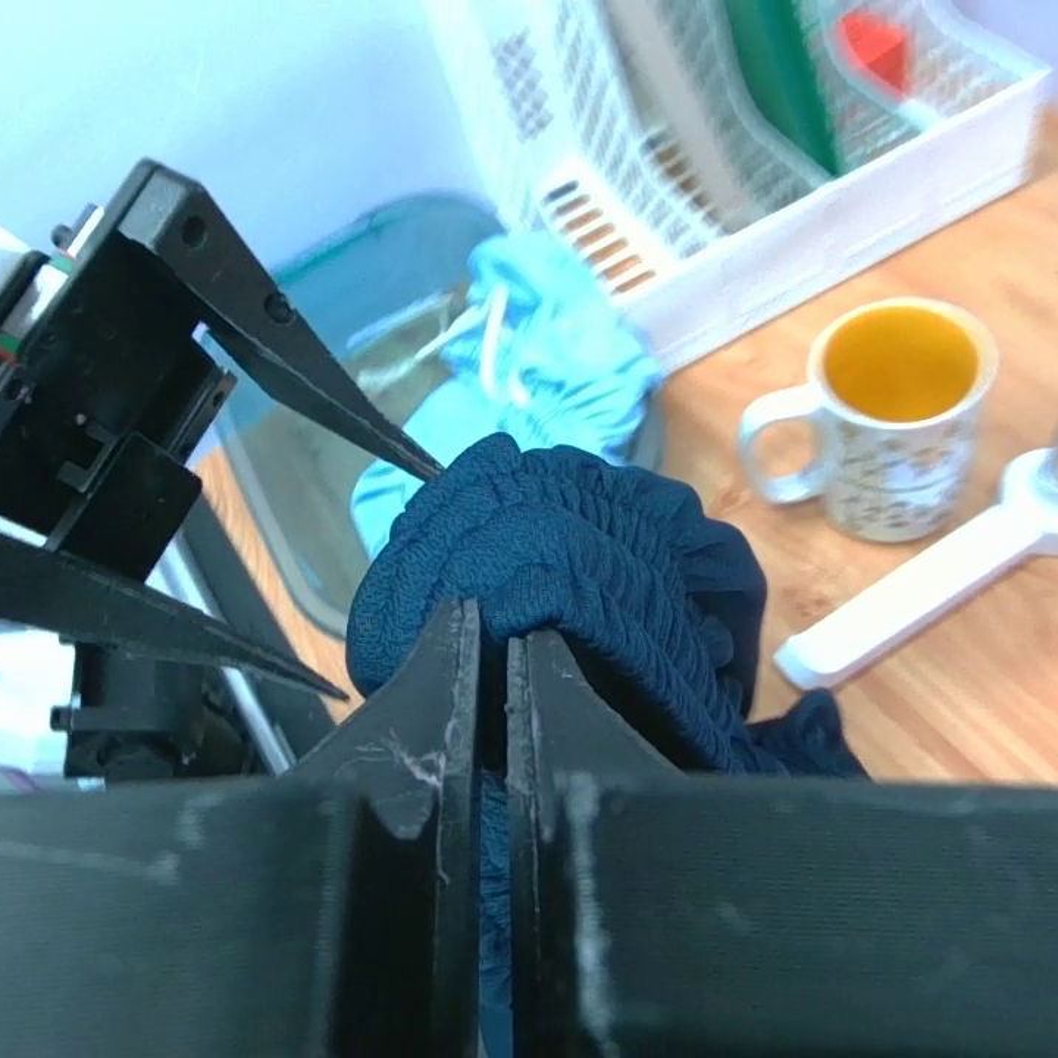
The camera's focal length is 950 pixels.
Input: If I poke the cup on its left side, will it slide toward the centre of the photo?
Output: no
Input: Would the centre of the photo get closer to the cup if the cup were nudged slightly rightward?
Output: no
